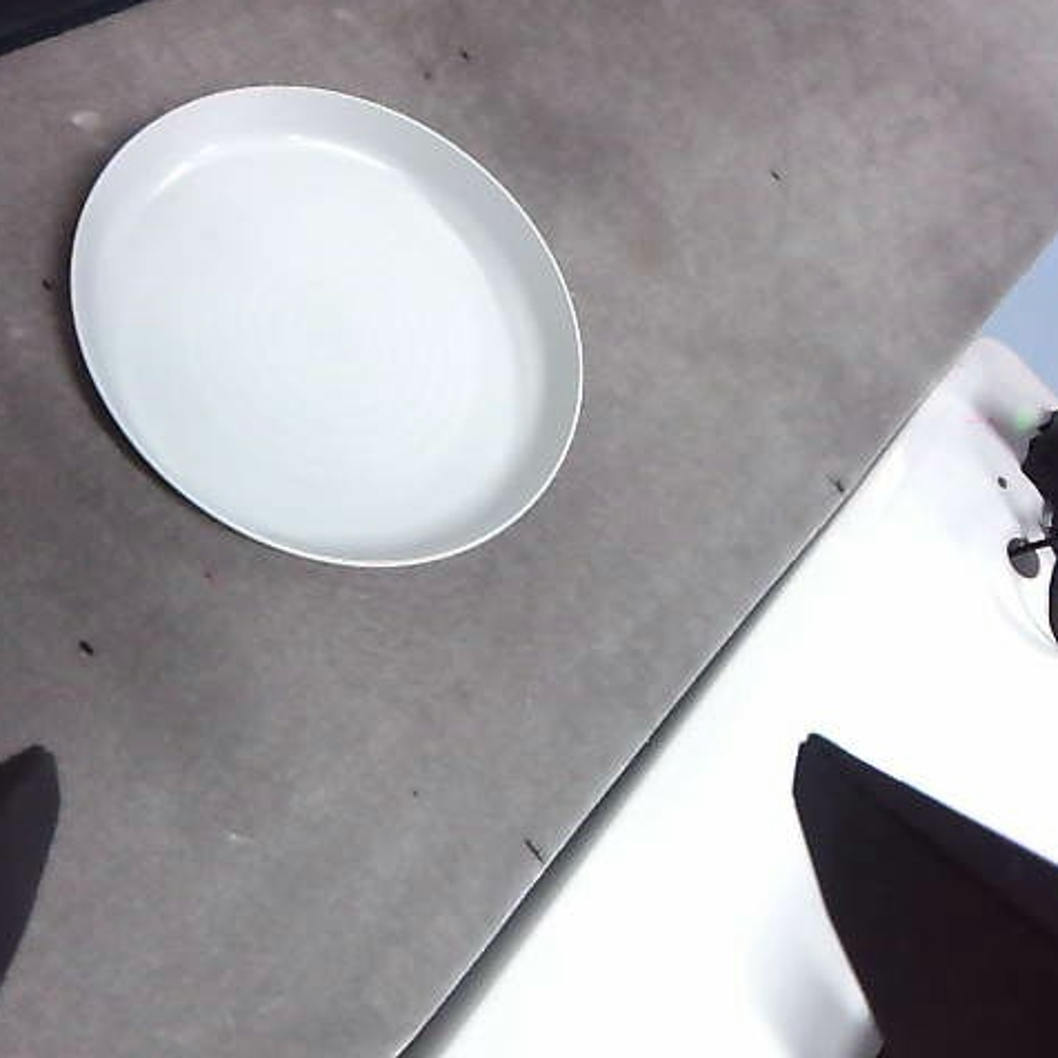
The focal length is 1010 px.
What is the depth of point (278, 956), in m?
0.30
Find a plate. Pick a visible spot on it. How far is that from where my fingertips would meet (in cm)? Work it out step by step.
Where the fingertips would meet: pixel (438, 768), depth ≈ 12.3 cm
Plate: pixel (327, 318), depth ≈ 37.0 cm
Ahead = object depth − fingertip depth = 37.0 − 12.3 = 24.7 cm
Right of the fingertips ≈ -3.9 cm
Down from the fingertips ≈ -10.6 cm
Total distance = √(ahead² + right² + down²) = √(24.7² + (-3.9)² + (-10.6)²) = 27.2 cm
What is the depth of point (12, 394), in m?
0.32
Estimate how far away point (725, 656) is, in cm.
39.6
